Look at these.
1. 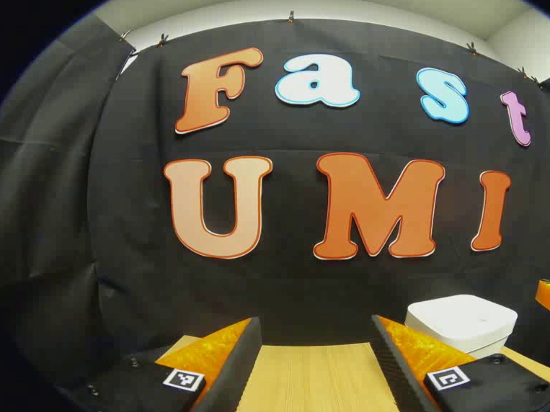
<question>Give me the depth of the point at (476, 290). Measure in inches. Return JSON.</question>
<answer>{"estimate_in": 18.1}</answer>
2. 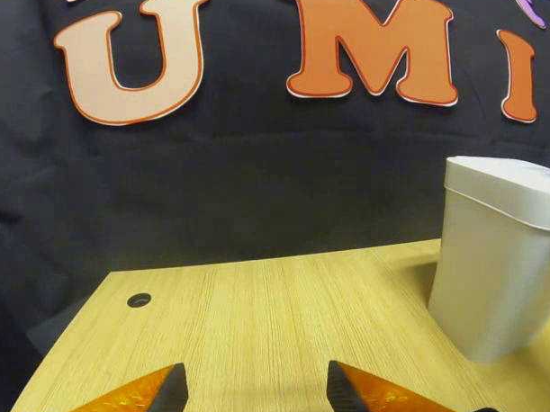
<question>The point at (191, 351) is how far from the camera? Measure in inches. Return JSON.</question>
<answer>{"estimate_in": 14.3}</answer>
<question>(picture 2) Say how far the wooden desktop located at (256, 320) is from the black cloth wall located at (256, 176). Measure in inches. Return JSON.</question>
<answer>{"estimate_in": 11.3}</answer>
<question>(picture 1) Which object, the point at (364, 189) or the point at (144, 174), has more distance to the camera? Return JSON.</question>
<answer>{"estimate": "point at (144, 174)"}</answer>
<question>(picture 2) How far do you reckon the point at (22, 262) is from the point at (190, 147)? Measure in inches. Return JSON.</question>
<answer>{"estimate_in": 17.9}</answer>
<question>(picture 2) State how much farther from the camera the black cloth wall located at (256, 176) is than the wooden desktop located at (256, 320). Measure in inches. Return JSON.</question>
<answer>{"estimate_in": 3.6}</answer>
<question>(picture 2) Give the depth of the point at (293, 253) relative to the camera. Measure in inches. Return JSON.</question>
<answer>{"estimate_in": 23.7}</answer>
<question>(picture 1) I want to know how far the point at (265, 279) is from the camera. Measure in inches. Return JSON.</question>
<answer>{"estimate_in": 22.4}</answer>
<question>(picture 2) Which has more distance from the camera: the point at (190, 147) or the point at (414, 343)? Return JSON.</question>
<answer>{"estimate": "point at (190, 147)"}</answer>
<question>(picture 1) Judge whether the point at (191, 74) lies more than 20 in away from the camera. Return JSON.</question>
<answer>{"estimate": true}</answer>
